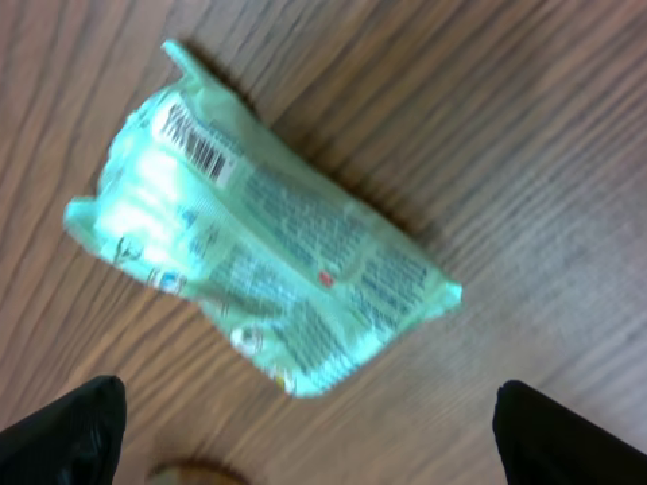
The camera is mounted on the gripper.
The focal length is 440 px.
wrist-cam TCP alignment to the teal packet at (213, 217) = Left: 3 cm, then up: 2 cm.
gripper advance to level with the teal packet = 6 cm.
